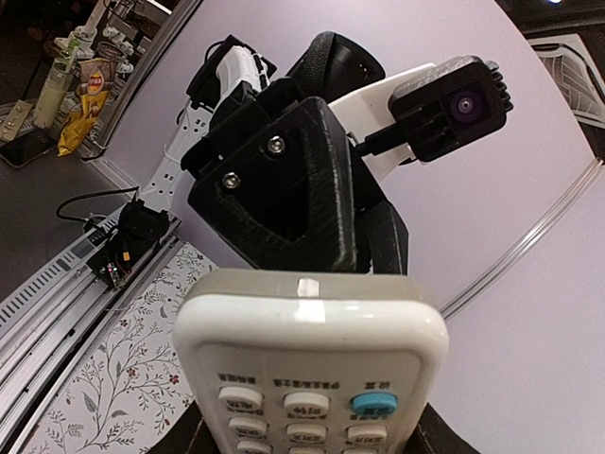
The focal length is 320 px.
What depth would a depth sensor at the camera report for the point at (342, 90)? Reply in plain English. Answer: Around 196 millimetres.
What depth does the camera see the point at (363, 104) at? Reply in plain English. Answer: Maybe 147 millimetres.
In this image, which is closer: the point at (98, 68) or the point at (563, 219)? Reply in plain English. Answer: I'd say the point at (98, 68).
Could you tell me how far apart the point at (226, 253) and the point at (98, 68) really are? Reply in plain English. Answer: Around 564 millimetres, point to point.
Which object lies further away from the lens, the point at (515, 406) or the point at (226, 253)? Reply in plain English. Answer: The point at (226, 253), by depth.
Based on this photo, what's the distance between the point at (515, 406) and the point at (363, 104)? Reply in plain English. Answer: roughly 711 millimetres
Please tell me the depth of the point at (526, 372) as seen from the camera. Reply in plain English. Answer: Close to 545 millimetres.
